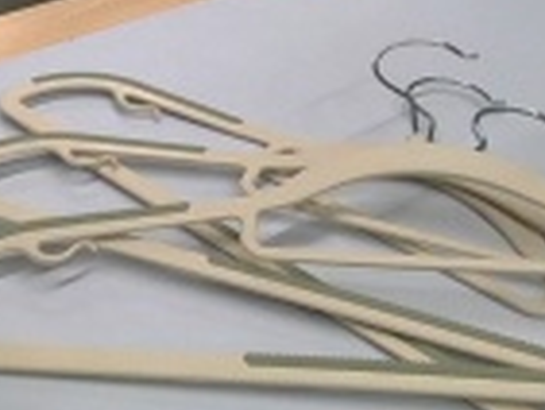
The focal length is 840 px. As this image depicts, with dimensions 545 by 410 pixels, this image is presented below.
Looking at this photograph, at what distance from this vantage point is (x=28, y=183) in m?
0.40

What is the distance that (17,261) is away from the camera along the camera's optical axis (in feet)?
1.15

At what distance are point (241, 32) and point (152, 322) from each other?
0.26 m

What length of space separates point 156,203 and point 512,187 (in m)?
0.17

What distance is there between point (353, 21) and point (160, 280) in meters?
0.28

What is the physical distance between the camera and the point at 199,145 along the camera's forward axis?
0.44 m

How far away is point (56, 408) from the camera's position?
0.964ft

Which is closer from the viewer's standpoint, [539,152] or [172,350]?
[172,350]

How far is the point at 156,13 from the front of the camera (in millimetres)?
596

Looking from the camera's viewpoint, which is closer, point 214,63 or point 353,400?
point 353,400

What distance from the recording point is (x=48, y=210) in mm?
381

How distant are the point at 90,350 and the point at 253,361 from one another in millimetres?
61

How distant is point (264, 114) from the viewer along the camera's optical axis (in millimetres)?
462

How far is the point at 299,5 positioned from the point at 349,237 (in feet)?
0.79

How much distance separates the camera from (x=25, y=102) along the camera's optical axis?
44.7 centimetres

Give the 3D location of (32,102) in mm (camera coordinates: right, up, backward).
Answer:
(-133, 57, -450)

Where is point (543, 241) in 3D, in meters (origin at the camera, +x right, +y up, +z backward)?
(0.117, -0.016, -0.395)

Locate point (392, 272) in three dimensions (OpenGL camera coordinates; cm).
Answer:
(4.9, -2.8, -37.2)

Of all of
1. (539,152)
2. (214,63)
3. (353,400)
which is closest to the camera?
(353,400)

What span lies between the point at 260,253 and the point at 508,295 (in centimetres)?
10.3

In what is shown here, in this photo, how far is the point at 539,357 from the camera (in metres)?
0.34

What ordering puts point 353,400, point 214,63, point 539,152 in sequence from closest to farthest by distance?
point 353,400
point 539,152
point 214,63

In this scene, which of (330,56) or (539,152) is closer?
(539,152)
